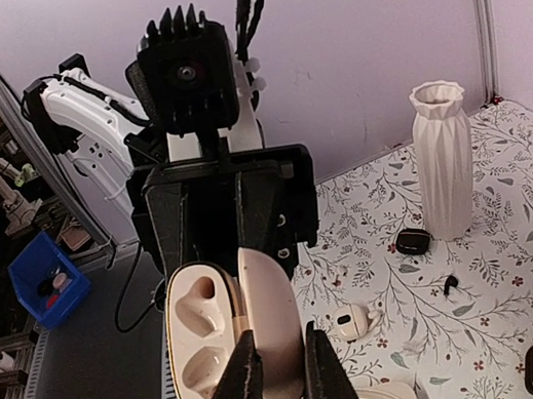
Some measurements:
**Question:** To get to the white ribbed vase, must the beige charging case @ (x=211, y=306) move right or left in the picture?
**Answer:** Right

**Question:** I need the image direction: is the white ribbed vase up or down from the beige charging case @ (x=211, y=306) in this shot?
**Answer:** Up

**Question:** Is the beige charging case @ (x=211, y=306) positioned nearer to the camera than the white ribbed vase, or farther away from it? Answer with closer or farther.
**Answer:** Closer

